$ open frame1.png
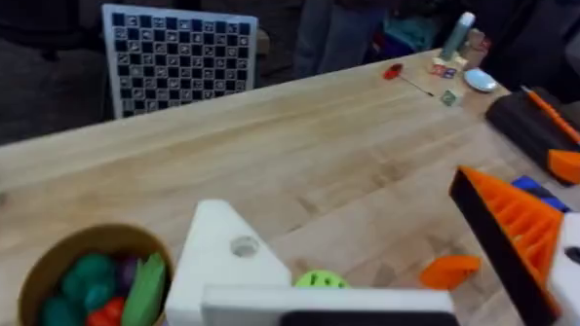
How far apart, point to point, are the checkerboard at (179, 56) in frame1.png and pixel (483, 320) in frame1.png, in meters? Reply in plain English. From the checkerboard at (179, 56) in frame1.png to pixel (483, 320) in frame1.png it is 1.50 m.
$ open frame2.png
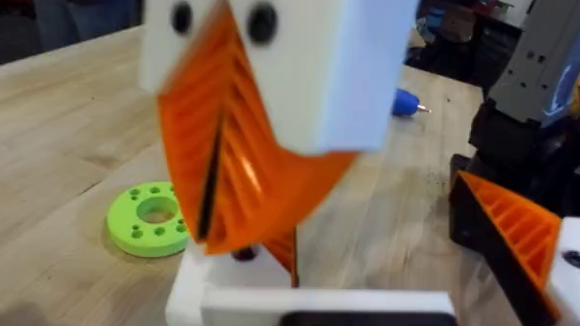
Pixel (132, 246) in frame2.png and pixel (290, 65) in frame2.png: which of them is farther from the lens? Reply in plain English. Depth comparison of pixel (132, 246) in frame2.png and pixel (290, 65) in frame2.png: the farther is pixel (132, 246) in frame2.png.
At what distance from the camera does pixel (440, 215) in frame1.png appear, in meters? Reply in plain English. Along the camera's viewing axis, pixel (440, 215) in frame1.png is 0.62 m out.
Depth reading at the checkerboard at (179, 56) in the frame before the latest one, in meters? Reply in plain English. In camera coordinates, the checkerboard at (179, 56) in the frame before the latest one has a depth of 1.59 m.
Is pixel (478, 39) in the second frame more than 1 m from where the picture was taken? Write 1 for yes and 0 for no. 1
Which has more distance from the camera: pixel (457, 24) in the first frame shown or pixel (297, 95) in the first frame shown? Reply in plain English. Of the two, pixel (297, 95) in the first frame shown and pixel (457, 24) in the first frame shown, the farther is pixel (457, 24) in the first frame shown.
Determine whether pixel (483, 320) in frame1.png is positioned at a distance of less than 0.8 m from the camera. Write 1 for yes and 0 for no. 1
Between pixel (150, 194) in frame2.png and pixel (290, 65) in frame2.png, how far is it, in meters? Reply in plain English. A straight line from pixel (290, 65) in frame2.png to pixel (150, 194) in frame2.png would be 0.31 m long.
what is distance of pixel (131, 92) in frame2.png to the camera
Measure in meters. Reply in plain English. The camera is separated from pixel (131, 92) in frame2.png by 0.56 m.
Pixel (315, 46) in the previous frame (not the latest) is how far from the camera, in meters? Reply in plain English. Looking through the camera, pixel (315, 46) in the previous frame (not the latest) is about 1.52 m away.
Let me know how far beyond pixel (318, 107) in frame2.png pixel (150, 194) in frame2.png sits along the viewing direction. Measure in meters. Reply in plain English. Pixel (150, 194) in frame2.png sits deeper in the scene than pixel (318, 107) in frame2.png, by 0.27 m.
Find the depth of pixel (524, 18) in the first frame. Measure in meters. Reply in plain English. The z-distance from the camera to pixel (524, 18) in the first frame is 1.54 m.
